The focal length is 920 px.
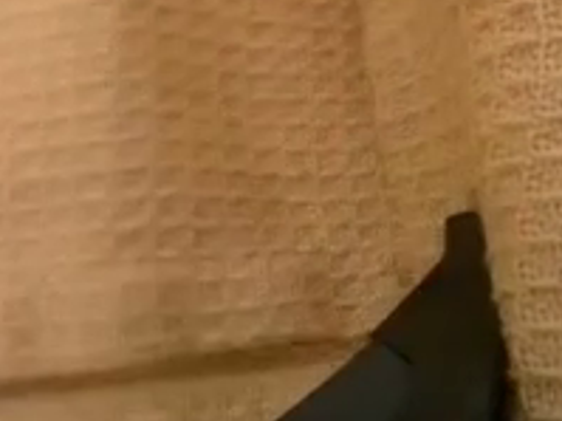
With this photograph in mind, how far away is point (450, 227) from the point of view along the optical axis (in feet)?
0.335

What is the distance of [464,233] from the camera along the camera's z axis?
0.326ft

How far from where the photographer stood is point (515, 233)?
78 millimetres

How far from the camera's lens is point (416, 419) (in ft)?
0.210

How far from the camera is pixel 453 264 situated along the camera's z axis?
0.090m
